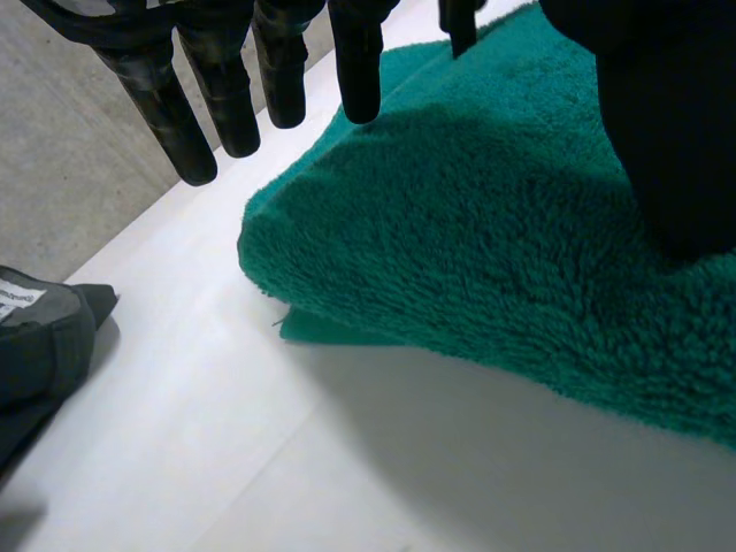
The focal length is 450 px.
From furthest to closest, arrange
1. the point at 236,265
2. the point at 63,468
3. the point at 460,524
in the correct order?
the point at 236,265, the point at 63,468, the point at 460,524

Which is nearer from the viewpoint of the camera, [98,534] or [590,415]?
[590,415]

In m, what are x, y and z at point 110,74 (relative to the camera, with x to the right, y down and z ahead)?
(-0.316, -0.252, 0.547)

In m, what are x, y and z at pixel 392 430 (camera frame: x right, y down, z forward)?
(0.007, 0.047, 0.141)

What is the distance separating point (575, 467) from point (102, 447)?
0.206m

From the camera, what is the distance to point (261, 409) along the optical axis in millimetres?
174

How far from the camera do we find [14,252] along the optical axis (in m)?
0.535

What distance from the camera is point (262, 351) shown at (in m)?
0.201

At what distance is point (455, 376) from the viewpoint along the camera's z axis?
0.145 m

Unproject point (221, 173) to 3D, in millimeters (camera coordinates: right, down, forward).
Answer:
(-158, -115, 482)

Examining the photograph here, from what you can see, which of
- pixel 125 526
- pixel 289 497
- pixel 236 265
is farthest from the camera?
pixel 236 265

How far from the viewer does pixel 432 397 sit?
14.3 centimetres

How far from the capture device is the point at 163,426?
198 millimetres

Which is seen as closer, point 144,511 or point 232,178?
point 144,511

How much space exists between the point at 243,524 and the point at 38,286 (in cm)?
29.6

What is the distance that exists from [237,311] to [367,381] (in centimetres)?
10.5

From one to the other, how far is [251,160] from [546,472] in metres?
0.408

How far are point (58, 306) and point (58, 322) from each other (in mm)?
55

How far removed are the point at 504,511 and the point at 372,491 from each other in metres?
0.038

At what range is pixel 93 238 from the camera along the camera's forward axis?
1.894ft

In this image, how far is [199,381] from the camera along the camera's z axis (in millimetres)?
210

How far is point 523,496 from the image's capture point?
0.112m

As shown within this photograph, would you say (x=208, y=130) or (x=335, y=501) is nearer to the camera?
(x=335, y=501)
